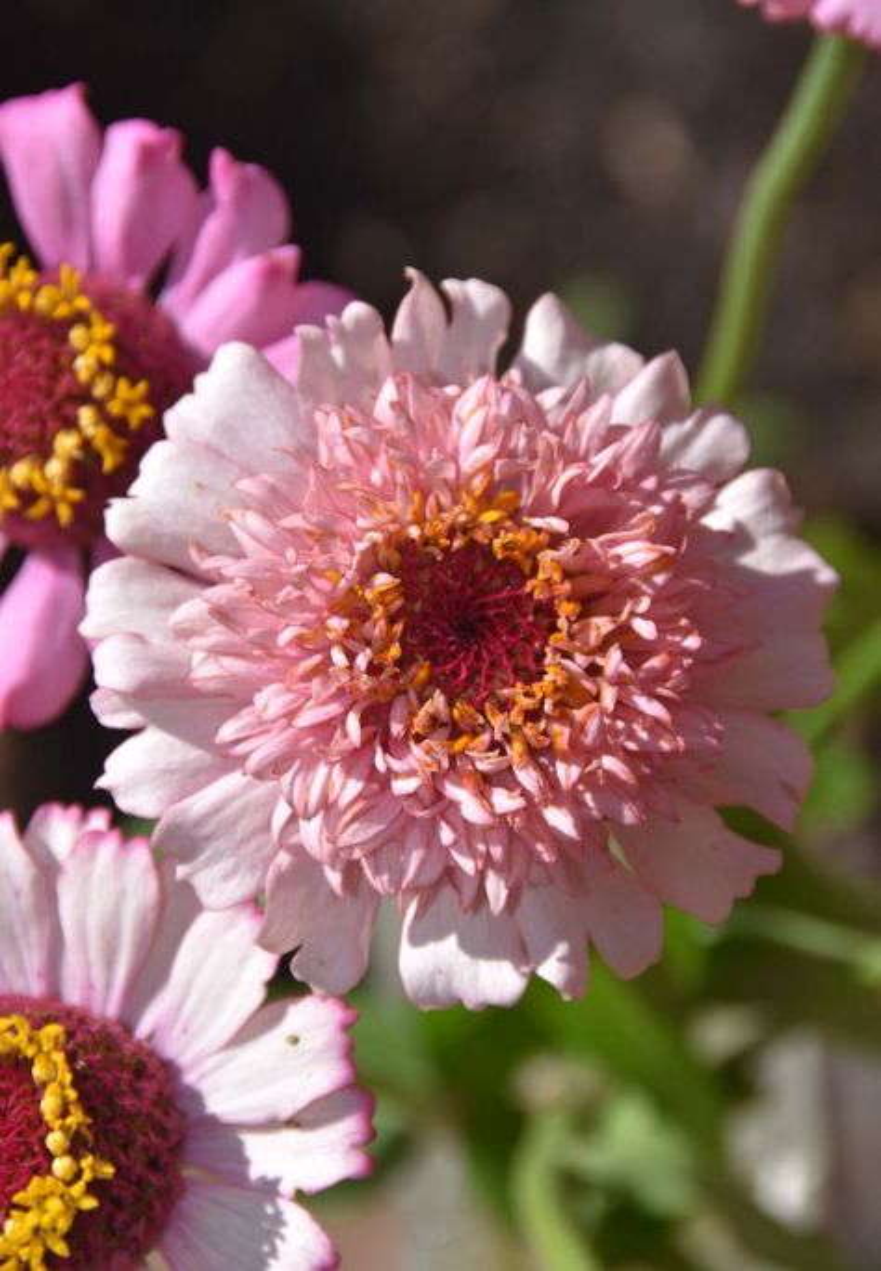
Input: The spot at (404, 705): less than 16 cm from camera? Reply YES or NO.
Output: NO
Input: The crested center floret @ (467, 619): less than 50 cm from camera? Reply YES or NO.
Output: YES
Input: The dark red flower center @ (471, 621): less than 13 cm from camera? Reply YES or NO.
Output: NO
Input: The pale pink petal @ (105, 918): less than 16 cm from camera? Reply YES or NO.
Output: NO
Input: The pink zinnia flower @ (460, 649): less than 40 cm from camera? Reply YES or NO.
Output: YES
